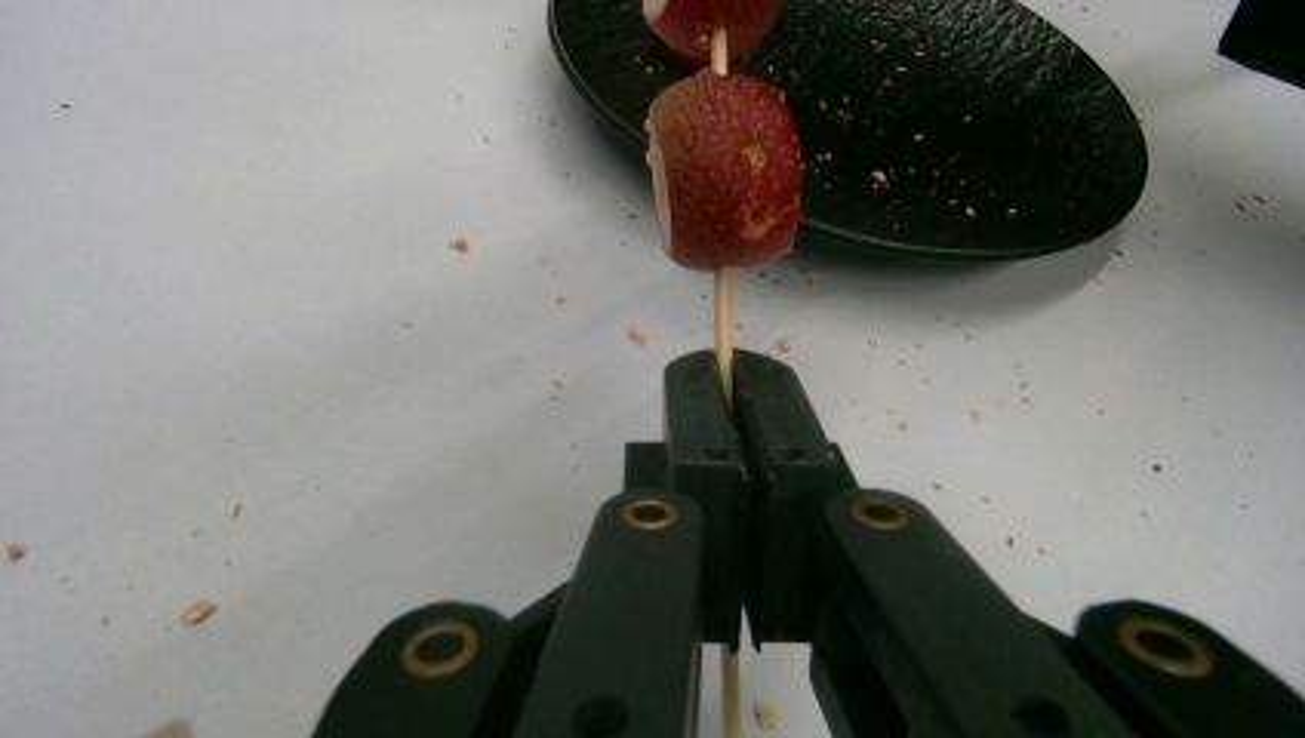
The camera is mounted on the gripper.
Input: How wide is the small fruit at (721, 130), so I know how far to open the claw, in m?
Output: about 0.02 metres
